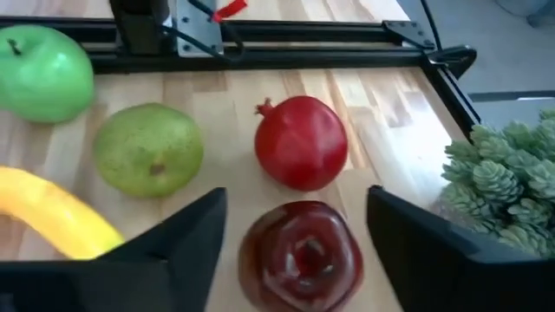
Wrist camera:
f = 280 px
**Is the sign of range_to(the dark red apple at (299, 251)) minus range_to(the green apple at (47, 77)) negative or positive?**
negative

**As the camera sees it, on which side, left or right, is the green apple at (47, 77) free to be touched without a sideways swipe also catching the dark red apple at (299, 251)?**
left

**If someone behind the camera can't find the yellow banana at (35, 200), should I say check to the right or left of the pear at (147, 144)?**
left

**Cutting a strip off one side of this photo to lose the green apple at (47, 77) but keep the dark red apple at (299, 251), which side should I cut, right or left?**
left

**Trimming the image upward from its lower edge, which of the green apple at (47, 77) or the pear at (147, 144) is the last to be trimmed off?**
the green apple

